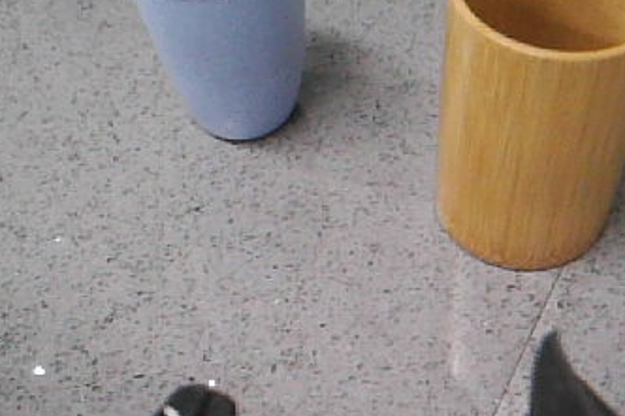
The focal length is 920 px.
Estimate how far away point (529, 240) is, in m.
0.393
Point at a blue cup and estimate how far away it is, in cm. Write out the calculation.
Pixel: (232, 44)
Opposite edges: (142, 13), (304, 7)
Size in the image = √((304 − 142)² + (13 − 7)²) = 162 px
Real size ≈ 7.0 cm
Distance from the camera = focal length × real size ÷ size in the image = 920 × 7.0 ÷ 162 = 39.8 cm
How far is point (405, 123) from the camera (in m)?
0.469
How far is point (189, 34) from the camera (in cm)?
39.0
